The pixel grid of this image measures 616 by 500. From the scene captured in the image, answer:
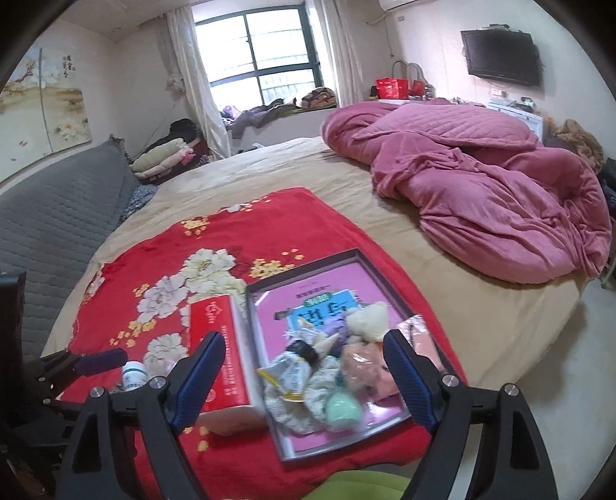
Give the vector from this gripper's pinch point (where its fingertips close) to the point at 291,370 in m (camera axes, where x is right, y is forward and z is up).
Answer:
(-0.016, 0.108, -0.072)

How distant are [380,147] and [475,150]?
34.5cm

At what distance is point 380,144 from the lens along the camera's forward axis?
0.732 m

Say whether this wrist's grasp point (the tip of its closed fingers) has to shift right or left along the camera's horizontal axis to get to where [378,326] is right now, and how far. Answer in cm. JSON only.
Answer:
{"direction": "right", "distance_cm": 9.2}

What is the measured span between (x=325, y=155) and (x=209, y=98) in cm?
182.9

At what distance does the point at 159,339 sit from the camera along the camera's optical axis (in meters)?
0.383

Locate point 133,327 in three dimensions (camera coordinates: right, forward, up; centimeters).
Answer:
(-39.4, 42.3, -13.4)

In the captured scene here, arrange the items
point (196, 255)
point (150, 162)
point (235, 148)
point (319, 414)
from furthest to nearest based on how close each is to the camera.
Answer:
1. point (235, 148)
2. point (150, 162)
3. point (196, 255)
4. point (319, 414)

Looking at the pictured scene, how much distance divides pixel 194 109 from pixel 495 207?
9.213ft

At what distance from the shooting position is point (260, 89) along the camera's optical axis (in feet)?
8.924

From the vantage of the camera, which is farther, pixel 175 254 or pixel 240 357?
pixel 175 254

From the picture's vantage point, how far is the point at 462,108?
592 mm

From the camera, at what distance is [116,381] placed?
30.8 cm

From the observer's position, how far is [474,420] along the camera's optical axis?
57 millimetres

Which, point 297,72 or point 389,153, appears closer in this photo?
point 389,153

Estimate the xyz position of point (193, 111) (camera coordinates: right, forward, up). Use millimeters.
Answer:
(-1305, 2061, 1823)

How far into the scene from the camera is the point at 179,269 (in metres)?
0.557

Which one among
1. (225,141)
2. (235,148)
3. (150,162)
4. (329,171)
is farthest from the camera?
(235,148)

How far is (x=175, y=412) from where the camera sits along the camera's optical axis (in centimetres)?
6.1

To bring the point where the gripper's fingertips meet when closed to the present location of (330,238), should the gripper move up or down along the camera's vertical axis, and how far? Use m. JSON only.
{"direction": "up", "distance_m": 0.105}

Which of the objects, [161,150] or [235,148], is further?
[235,148]

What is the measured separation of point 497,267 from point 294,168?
0.947 meters

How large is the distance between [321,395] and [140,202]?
159.0cm

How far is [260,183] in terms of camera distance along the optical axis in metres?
0.966

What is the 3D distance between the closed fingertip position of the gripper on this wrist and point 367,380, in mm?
153

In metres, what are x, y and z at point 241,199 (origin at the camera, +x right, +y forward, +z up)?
(-0.246, 0.858, 0.269)

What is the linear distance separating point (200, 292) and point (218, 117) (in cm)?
240.6
